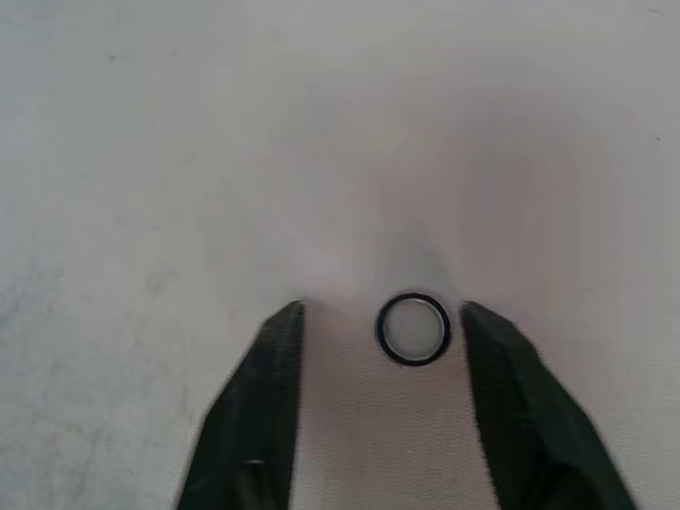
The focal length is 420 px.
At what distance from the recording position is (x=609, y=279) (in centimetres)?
10.3

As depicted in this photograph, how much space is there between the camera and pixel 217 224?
0.109 m

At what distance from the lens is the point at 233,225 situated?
109 mm

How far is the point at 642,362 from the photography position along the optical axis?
0.099 metres

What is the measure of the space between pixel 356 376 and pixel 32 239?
93 millimetres

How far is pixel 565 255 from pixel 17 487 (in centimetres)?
14.6

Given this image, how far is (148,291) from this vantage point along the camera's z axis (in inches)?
4.24

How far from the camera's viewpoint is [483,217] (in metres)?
0.107

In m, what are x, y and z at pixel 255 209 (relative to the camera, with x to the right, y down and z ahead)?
(-0.021, -0.012, 0.110)

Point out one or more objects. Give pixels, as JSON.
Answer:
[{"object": "tiny thin metal ring", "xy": [413, 330]}]

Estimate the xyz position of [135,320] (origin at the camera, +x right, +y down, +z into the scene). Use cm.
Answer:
(-5.1, 1.7, 10.7)

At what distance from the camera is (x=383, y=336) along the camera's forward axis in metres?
0.103

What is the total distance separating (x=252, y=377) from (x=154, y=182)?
6.6cm

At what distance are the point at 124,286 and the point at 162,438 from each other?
1.55 inches

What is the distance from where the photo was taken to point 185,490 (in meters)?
0.061
